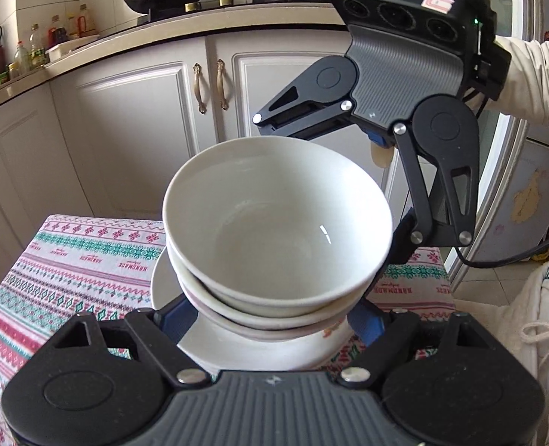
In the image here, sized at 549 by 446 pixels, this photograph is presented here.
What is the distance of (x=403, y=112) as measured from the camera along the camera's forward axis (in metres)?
0.143

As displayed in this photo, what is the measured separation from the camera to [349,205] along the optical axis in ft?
0.501

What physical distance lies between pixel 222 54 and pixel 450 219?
2.262ft

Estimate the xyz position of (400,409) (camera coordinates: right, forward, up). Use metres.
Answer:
(0.026, 0.044, -0.039)

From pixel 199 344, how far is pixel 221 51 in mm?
687

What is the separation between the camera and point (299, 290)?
5.58 inches

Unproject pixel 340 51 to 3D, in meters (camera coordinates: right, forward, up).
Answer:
(0.161, 0.579, 0.422)

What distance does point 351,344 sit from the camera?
21.6cm

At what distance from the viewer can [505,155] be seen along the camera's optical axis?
43.0 cm

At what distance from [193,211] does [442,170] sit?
0.134 m

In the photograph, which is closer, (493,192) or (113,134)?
(493,192)

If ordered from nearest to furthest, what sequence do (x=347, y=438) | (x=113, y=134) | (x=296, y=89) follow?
1. (x=347, y=438)
2. (x=296, y=89)
3. (x=113, y=134)

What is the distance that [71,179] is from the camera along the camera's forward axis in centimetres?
87.7

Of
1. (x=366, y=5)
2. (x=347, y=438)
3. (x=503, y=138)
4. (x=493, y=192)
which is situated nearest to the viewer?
(x=347, y=438)

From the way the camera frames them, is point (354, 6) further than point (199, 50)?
No

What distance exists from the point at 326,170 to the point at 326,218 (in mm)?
28

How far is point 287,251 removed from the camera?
6.32 inches

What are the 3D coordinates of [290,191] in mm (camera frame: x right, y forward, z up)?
(10, 166, 19)

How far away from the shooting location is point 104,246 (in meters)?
0.315

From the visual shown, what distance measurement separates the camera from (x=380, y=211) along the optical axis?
0.431 ft

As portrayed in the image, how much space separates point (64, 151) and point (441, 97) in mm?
1143

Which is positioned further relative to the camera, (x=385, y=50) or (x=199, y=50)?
(x=199, y=50)

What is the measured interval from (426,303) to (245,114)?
653 mm
